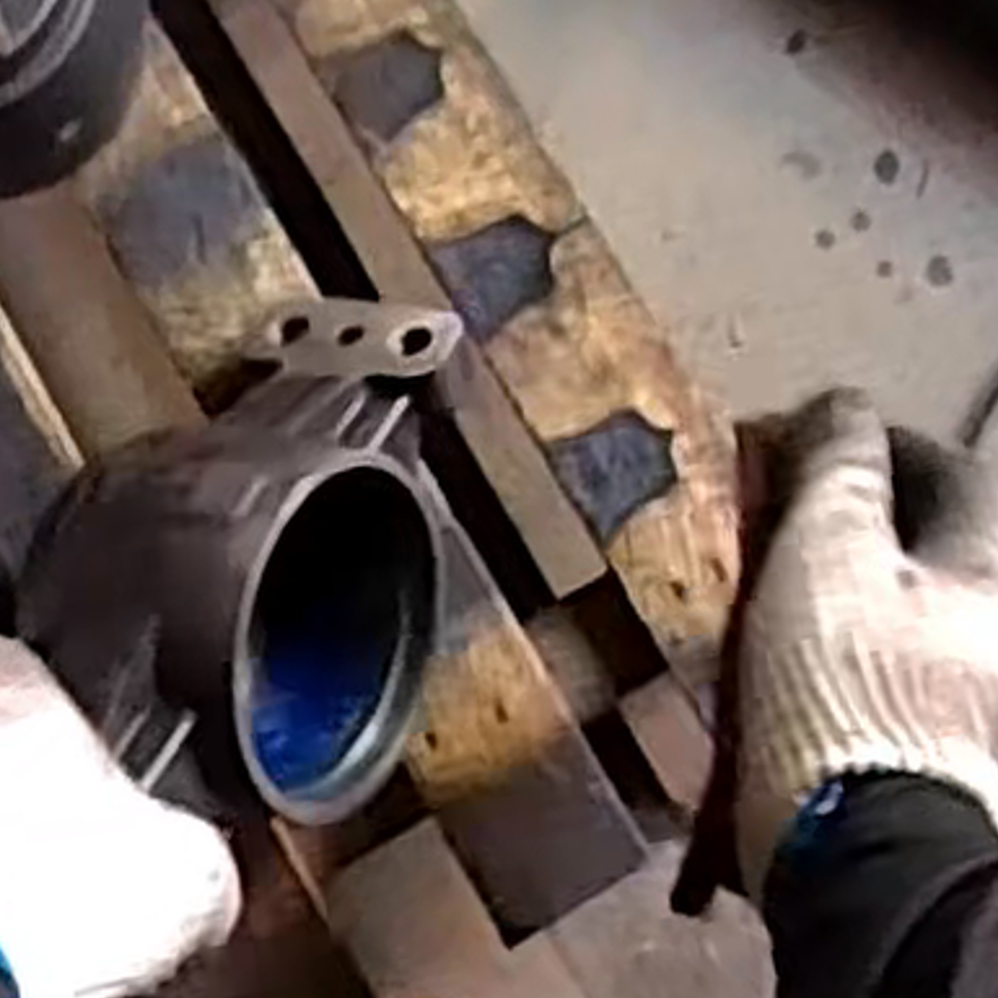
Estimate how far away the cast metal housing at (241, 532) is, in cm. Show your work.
Edge pixels: (314, 301), (310, 829)
Physical size ≈ 16.7 cm
Apparent size = √((314 − 310)² + (829 − 301)²) = 528 px
Focal length ≈ 1880 px
Distance from the camera = focal length × physical size / apparent size = 1880 × 16.7 / 528 = 59.5 cm
